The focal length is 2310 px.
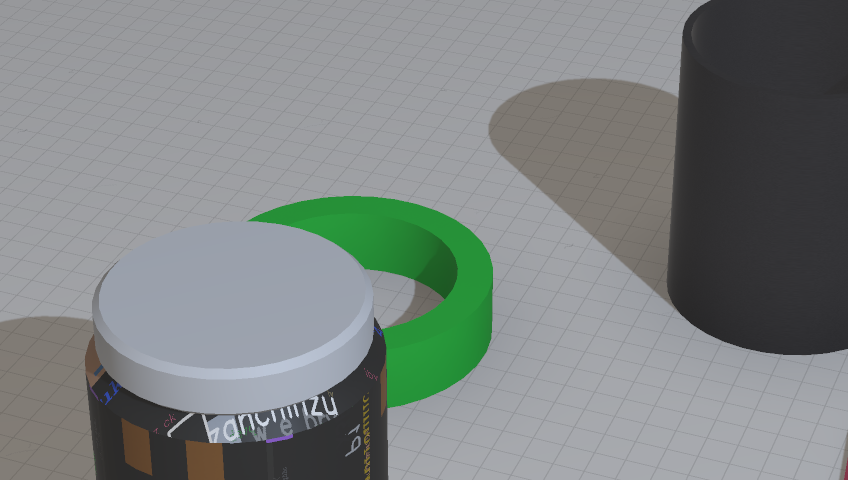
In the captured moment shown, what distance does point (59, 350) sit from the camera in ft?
2.65

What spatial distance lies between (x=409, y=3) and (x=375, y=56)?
5.3 cm

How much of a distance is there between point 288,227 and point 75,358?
0.18 metres

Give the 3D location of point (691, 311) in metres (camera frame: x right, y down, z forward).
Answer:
(0.095, 0.025, 0.817)

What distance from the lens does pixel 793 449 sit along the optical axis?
0.76 meters

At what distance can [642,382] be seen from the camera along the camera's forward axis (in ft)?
2.59

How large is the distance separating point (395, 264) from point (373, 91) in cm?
14.0

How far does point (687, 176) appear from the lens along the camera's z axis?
0.80 metres

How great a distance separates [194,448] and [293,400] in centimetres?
2.9

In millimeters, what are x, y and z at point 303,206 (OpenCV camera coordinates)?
(-44, -12, 842)

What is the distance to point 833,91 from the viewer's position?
0.83 metres

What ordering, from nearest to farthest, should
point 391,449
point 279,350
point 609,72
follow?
point 279,350, point 391,449, point 609,72

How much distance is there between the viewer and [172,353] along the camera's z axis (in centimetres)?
60.1

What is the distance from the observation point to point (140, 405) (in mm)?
609

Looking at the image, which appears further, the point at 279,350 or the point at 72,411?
the point at 72,411

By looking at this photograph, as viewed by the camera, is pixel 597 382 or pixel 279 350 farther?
pixel 597 382

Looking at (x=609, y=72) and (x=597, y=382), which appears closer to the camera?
(x=597, y=382)

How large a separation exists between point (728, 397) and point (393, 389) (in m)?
0.11

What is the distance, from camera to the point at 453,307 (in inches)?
30.93

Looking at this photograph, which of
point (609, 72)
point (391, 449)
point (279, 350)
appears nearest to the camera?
point (279, 350)

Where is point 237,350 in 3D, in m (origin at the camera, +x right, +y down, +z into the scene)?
(-0.049, 0.029, 0.602)

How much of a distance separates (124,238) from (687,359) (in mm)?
219

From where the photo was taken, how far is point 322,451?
61.3 cm
